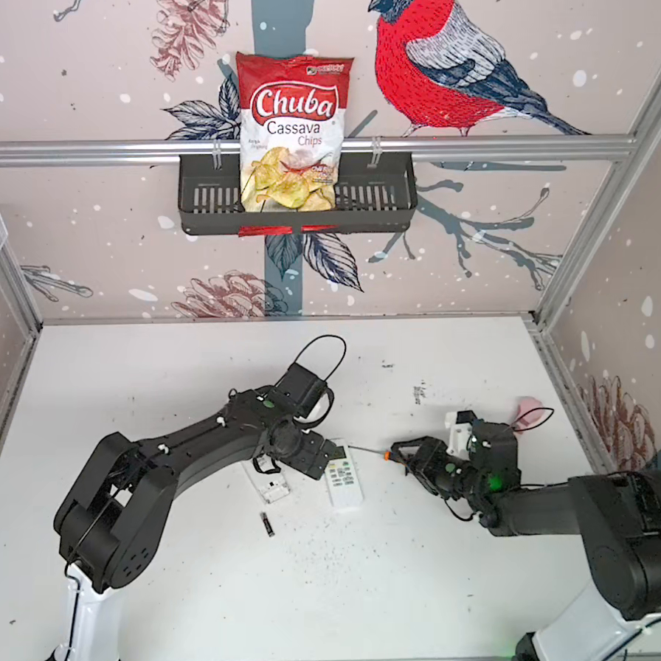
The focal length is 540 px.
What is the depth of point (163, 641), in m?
0.816
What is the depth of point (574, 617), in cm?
58.9
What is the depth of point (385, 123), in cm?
94.8
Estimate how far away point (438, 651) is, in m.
0.797
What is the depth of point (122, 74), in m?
0.876
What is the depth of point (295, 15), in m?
0.830
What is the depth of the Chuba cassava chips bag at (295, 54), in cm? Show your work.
Endpoints: (237, 51), (353, 57)
Physical size ≈ 18.3 cm
Size in pixels = √((353 - 237)² + (57 - 51)²) = 116 px
Distance from the camera = focal length · physical size / size in pixels = 540 · 18.3 / 116 = 85.2 cm
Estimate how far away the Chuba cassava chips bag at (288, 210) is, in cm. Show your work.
Endpoints: (241, 210), (336, 209)
Physical size ≈ 16.1 cm
Size in pixels = √((336 - 241)² + (210 - 209)²) = 95 px
Distance from the camera = focal length · physical size / size in pixels = 540 · 16.1 / 95 = 91.5 cm
